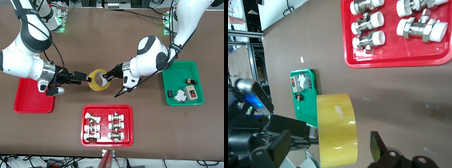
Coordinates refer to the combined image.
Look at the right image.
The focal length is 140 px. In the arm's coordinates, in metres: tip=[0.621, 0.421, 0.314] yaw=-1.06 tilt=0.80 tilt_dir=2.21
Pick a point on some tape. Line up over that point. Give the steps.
Tape: at (337, 126)
Where the gripper would land: (415, 88)
Gap right in the image ≈ -0.027 m
Gap up in the image ≈ -0.013 m
Image right, in the arm's axes = (cos(yaw), sin(yaw)) = (cos(-1.06), sin(-1.06)) = (0.489, -0.872)
Image up, in the arm's axes = (-sin(yaw), cos(yaw)) = (0.872, 0.489)
Move = gap right × image right + gap up × image up = -0.027 × (0.489, -0.872) + (-0.013) × (0.872, 0.489) = (-0.025, 0.017) m
New position = tip + move = (0.621, 0.421) + (-0.025, 0.017) = (0.596, 0.438) m
Length of the move = √((-0.025)² + 0.017²) = 0.030 m
Lined up already (within 0.02 m)? 0.030 ≥ 0.02, so no
